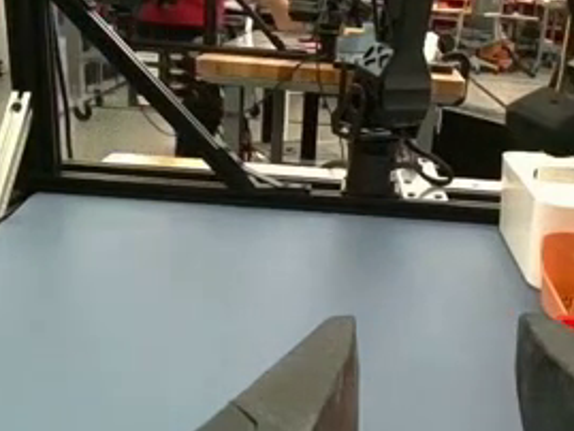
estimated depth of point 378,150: 0.75 meters
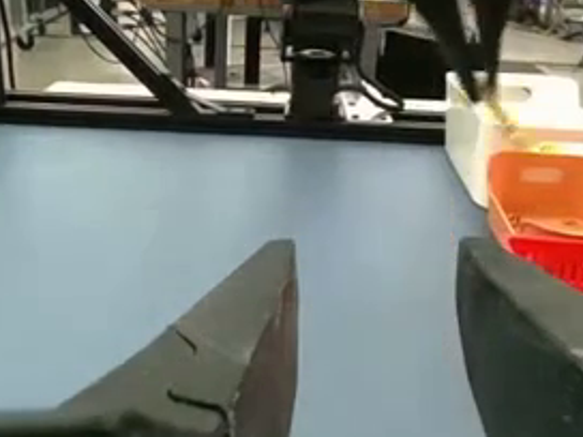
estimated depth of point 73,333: 0.41 meters
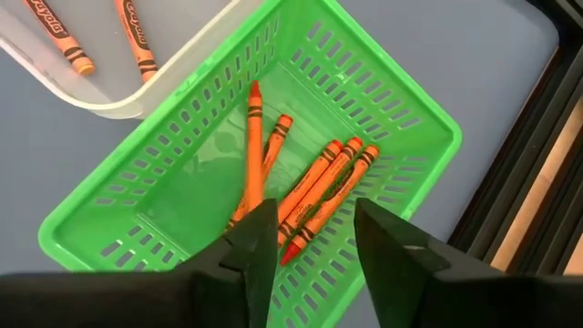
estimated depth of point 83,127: 0.16 meters
